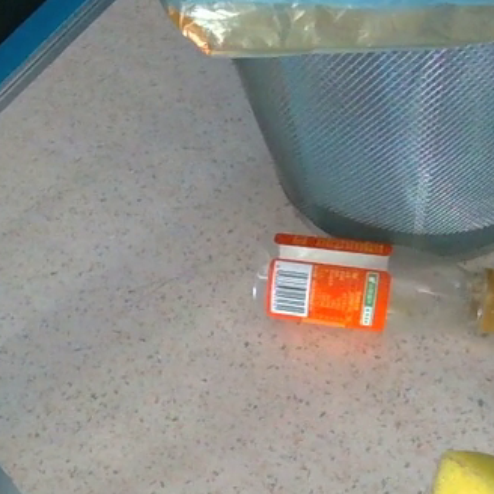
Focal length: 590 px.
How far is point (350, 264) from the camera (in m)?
0.371
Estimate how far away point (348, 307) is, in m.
0.369
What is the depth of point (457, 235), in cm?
37.0
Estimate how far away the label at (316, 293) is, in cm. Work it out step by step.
Physical size: about 7.3 cm
Endpoints: (269, 288), (387, 301)
Size in pixels = sqrt((387 - 269)^2 + (301 - 288)^2) = 119 px
Depth = focal length * physical size / size in pixels = 590 * 7.3 / 119 = 36.2 cm
